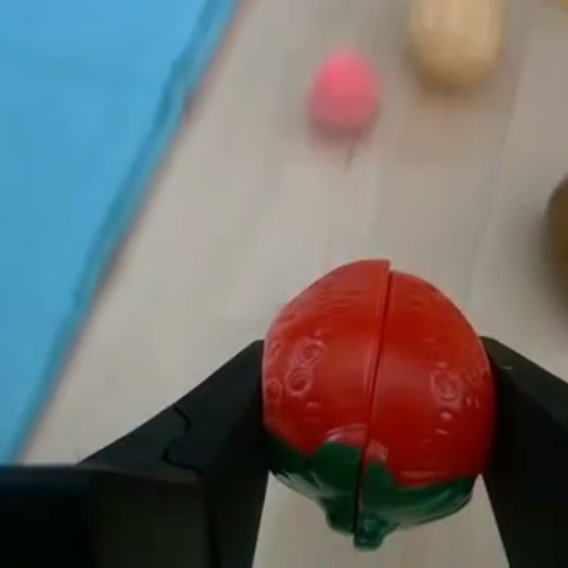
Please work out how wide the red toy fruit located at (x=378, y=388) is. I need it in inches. 1.6 in.
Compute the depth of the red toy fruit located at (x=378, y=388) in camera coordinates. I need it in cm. 7.6 cm.
